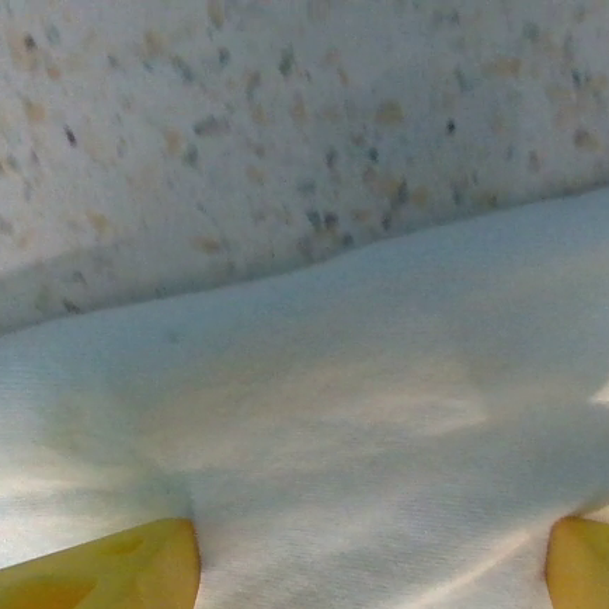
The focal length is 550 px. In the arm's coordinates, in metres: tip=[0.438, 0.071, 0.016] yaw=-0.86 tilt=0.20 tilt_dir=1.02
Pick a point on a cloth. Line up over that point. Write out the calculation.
Cloth: pixel (372, 424)
Spot straight below the gripper: (373, 536)
Error right in the image ≈ 0.000 m
Error up in the image ≈ 0.022 m
Image right, in the arm's axes = (cos(yaw), sin(yaw)) = (cos(-0.86), sin(-0.86)) = (0.652, -0.758)
Image up, in the arm's axes = (-sin(yaw), cos(yaw)) = (0.758, 0.652)
Move = error right * image right + error up * image up = 0.000 * (0.652, -0.758) + 0.022 * (0.758, 0.652) = (0.017, 0.014) m
New position = tip + move = (0.438, 0.071) + (0.017, 0.014) = (0.455, 0.085) m
Distance to move = sqrt(0.017^2 + 0.014^2) = 0.022 m
Lined up to begin with (within 0.02 m)? 0.022 >= 0.02, so no
